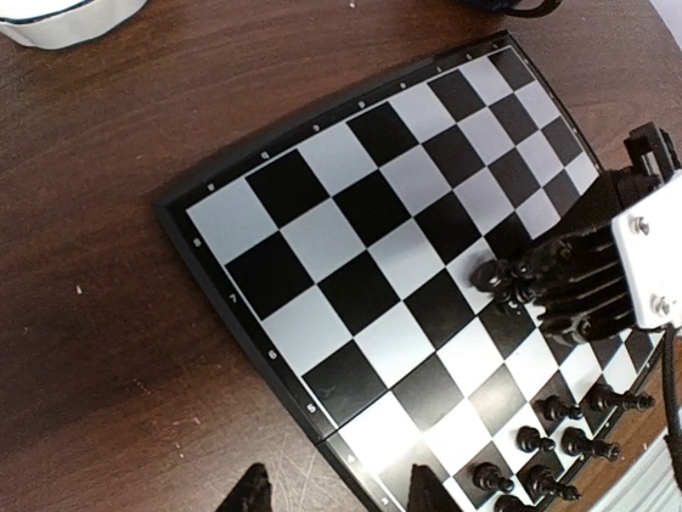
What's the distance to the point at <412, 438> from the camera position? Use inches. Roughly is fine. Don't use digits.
eight inches
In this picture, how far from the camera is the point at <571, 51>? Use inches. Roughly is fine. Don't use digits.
twelve inches
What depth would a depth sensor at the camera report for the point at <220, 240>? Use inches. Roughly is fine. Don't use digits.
seven inches
